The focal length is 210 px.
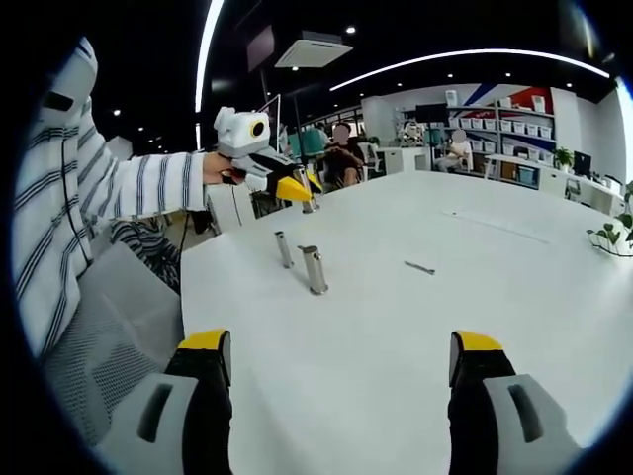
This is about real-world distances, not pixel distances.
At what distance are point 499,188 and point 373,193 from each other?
548 mm

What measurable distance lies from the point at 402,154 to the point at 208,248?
3299 mm

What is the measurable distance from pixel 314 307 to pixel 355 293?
0.057 m

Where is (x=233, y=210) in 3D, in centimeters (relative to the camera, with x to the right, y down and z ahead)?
(-96.7, -32.9, 194.3)

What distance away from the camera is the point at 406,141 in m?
4.190

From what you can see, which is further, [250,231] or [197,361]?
[250,231]

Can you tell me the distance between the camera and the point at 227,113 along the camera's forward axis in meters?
0.236

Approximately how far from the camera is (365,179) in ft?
8.094

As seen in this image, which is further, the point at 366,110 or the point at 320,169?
the point at 366,110

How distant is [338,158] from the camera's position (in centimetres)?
239.6

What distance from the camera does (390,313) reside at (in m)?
0.224

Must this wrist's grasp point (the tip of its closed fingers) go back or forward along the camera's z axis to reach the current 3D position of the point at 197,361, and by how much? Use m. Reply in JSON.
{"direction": "back", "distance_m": 0.057}

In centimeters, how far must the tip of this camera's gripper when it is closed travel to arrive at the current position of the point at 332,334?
9.2

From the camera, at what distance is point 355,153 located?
2579 mm

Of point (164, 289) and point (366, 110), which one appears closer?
point (164, 289)

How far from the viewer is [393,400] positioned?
13.1 centimetres

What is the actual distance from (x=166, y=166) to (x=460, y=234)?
545mm

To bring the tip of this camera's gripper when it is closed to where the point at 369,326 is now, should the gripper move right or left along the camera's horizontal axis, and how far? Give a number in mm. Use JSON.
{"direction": "right", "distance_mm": 39}

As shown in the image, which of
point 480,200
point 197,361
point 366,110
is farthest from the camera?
point 366,110

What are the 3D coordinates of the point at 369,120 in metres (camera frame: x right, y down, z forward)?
(1.110, -3.458, 5.132)

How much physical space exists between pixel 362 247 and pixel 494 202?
47.9cm

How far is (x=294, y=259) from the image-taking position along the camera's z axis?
1.231 ft

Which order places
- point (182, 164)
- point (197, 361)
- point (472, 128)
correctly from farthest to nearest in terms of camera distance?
point (472, 128) → point (182, 164) → point (197, 361)

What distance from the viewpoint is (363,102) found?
4.995 m

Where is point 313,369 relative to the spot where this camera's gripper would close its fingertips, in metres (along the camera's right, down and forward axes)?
(-0.020, 0.058, 0.048)

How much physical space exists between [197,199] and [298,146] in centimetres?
182.7

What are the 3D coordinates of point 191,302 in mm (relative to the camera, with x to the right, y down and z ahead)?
(-236, 101, 291)
